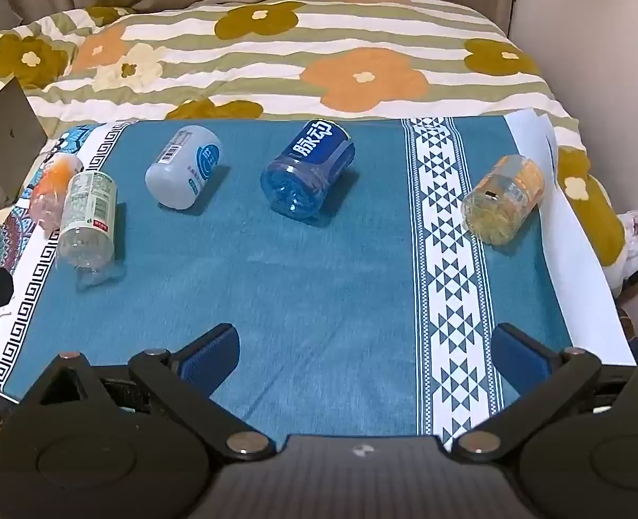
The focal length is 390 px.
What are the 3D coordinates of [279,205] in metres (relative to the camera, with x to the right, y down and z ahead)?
(-0.039, -0.052, 0.378)

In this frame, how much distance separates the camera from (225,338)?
0.125m

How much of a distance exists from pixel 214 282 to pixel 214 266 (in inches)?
0.66

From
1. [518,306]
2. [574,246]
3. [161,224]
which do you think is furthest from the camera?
[161,224]

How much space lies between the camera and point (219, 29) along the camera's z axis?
100.6 centimetres

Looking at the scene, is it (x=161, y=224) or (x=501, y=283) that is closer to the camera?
(x=501, y=283)

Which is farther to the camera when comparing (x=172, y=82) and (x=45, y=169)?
(x=172, y=82)

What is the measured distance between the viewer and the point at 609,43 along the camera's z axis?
2.117ft

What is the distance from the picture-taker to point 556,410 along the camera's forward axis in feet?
0.200

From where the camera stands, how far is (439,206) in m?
0.386

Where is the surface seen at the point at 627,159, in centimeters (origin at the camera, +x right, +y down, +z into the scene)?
(69.1, -21.8, 66.8)

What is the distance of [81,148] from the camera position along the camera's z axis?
0.478 meters

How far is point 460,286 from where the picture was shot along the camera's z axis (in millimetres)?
334

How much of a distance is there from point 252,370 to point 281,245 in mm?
122

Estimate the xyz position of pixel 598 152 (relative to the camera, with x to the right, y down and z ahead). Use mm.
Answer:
(695, -263, 783)

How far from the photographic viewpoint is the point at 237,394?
294mm

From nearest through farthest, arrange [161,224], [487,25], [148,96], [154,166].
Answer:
1. [154,166]
2. [161,224]
3. [148,96]
4. [487,25]

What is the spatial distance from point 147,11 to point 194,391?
174.5cm

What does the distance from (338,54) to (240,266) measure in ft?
2.450

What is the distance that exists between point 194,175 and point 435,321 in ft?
0.864

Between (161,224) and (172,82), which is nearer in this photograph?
(161,224)

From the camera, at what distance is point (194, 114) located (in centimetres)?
80.1

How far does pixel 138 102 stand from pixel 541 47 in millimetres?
1198
